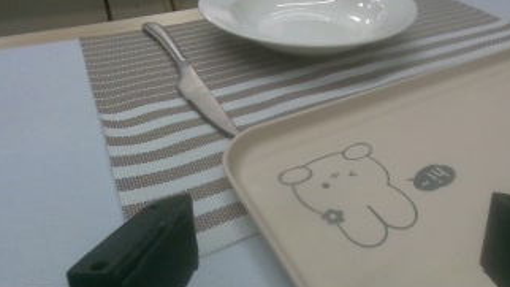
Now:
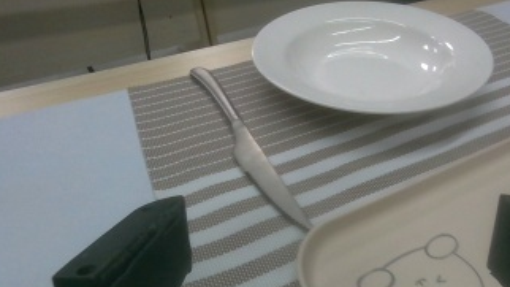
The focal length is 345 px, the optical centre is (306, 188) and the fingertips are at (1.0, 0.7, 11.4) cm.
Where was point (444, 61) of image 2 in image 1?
[376, 13]
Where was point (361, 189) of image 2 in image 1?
[291, 112]
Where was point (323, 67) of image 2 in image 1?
[268, 23]
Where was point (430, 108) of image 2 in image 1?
[363, 43]
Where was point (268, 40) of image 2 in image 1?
[217, 0]
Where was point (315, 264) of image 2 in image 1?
[242, 163]
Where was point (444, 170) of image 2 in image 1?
[364, 94]
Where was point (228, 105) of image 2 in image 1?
[175, 50]
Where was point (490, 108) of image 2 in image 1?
[416, 57]
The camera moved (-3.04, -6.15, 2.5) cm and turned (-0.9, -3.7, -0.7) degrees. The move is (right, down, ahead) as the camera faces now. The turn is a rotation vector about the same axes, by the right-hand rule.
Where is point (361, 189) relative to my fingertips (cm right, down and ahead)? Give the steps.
Same point in image 1: (291, 112)
Lens distortion: small
With the camera's turn undone = (291, 112) rotated by (0.9, 3.7, 0.7) degrees = (314, 106)
Parallax in y = 106 - 189 = -83 px
Pixels from centre = 106 - 188 = -82 px
Depth = (focal length · move down - pixels from centre · move ahead) / parallax = (345 · (-6.15) - (-82) · 2.5) / (-83) = (-2121.75 - (-205)) / (-83) = -1916.75 / (-83) = 23.1 cm
Right of the camera = (x - centre x) · depth / focal length = (361 - 306) · 23.1 / 345 = 3.7 cm
Down from the camera = (y - centre y) · depth / focal length = (189 - 188) · 23.1 / 345 = 0.1 cm
Offset = (right, down, depth) - fingertips = (3.7, 0.1, 23.1) - (1.0, 0.7, 11.4) = (2.7, -0.6, 11.7) cm
Between the fingers? no
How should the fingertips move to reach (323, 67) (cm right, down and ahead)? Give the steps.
Same point in image 1: (268, 23)
Lens distortion: small
With the camera's turn undone = (268, 23) rotated by (0.9, 3.7, 0.7) degrees = (292, 17)
Parallax in y = 17 - 67 = -50 px
Pixels from centre = 17 - 188 = -171 px
Depth = (focal length · move down - pixels from centre · move ahead) / parallax = (345 · (-6.15) - (-171) · 2.5) / (-50) = (-2121.75 - (-427.5)) / (-50) = -1694.25 / (-50) = 33.9 cm
Right of the camera ≈ 1.8 cm
Down from the camera ≈ -12.0 cm
Offset = (right, down, depth) - fingertips = (1.8, -12.0, 33.9) - (1.0, 0.7, 11.4) = (0.8, -12.7, 22.5) cm
Between the fingers? no
